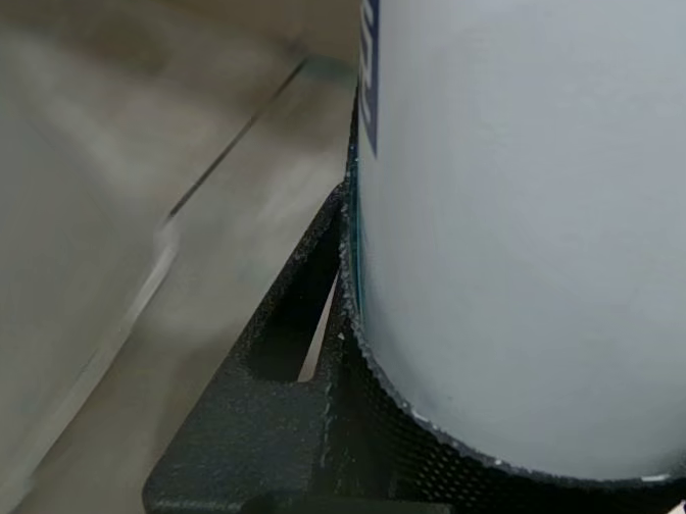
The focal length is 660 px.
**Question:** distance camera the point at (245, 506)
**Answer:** 7.0 cm

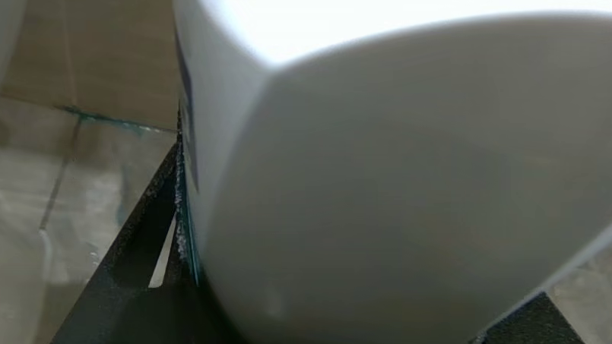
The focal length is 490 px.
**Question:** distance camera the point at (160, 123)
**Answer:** 54.1 cm

